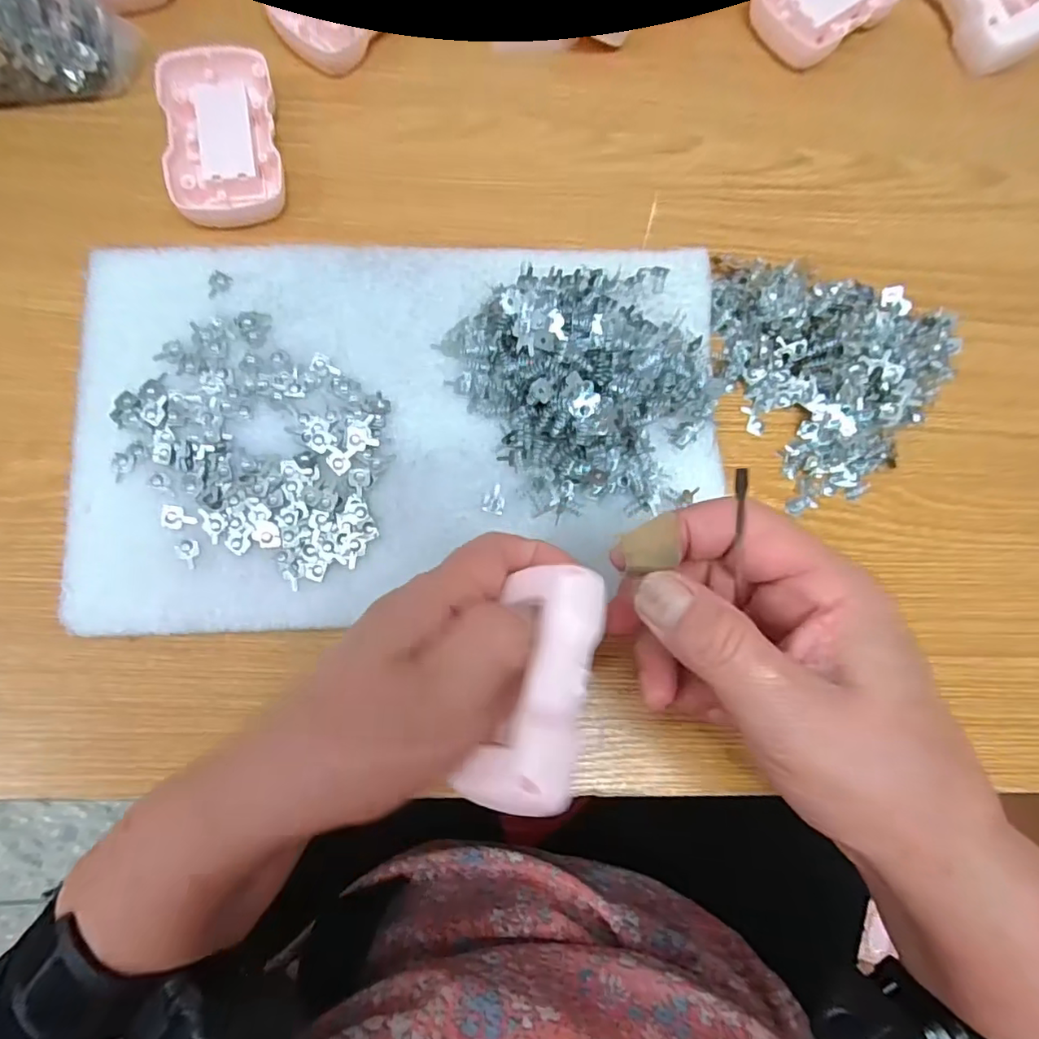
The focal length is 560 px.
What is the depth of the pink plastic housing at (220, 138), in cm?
28.3
